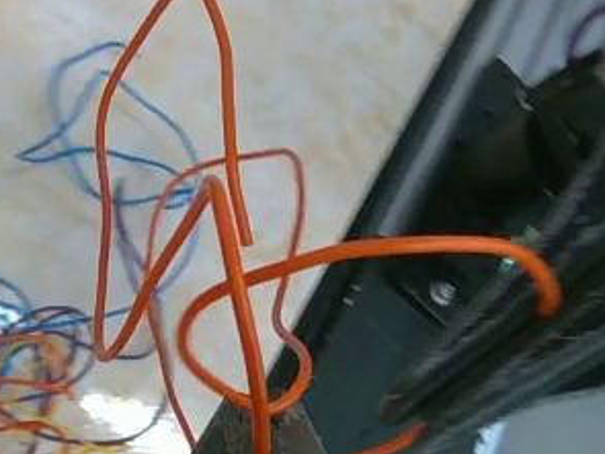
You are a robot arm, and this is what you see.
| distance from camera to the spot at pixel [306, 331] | 41.2 centimeters |
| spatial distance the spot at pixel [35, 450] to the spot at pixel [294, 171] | 20.1 centimeters |
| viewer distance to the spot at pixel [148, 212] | 37.6 centimeters |
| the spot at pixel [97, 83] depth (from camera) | 38.0 centimeters |
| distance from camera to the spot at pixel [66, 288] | 34.1 centimeters |
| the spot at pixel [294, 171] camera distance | 43.7 centimeters |
